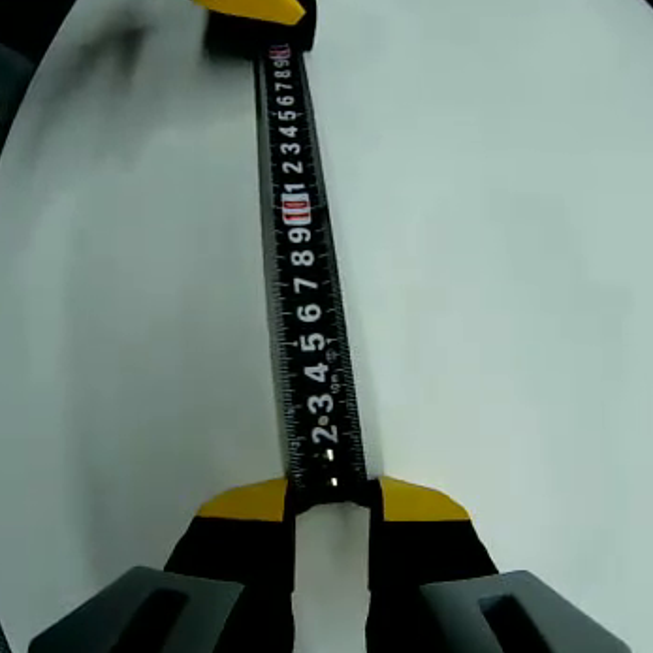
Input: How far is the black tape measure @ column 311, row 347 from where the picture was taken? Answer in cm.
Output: 12.2 cm
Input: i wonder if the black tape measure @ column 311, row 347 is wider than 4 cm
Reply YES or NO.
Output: NO
